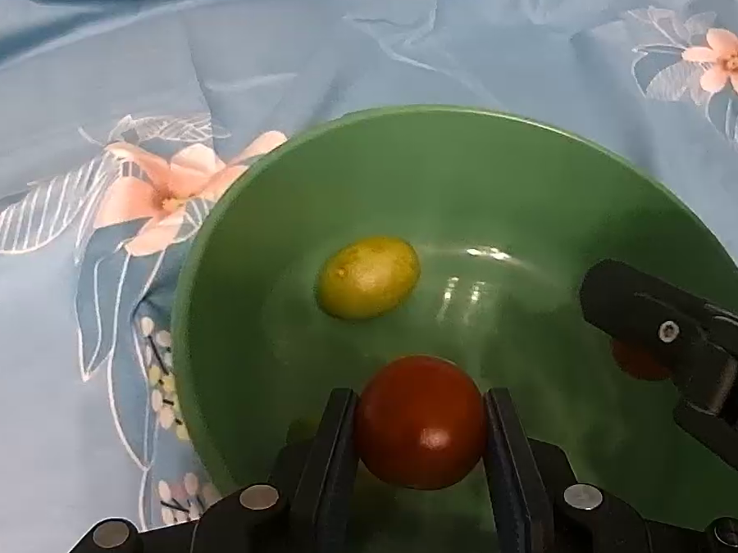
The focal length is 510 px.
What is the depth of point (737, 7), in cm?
45.3
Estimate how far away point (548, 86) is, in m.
0.415
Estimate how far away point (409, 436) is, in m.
0.100
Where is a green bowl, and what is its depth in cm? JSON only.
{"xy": [231, 235], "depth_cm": 15.9}
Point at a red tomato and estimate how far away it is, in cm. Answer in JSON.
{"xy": [418, 435], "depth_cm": 9.9}
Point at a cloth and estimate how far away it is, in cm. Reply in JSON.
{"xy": [16, 104], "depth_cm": 27.5}
